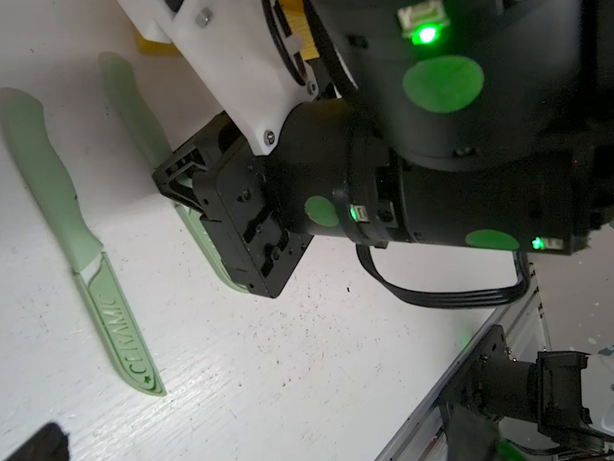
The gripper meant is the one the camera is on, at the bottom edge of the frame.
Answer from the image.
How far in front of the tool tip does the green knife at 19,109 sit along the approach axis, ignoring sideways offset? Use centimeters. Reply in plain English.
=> Counting only the direction the gripper points, the green knife at 19,109 is ahead of the jaw tips by 14.2 cm.
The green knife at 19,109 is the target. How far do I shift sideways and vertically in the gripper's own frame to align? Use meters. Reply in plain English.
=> The in-plane displacement from the gripper axis to the green knife at 19,109 amounts to 0.123 m left and 0.038 m up.
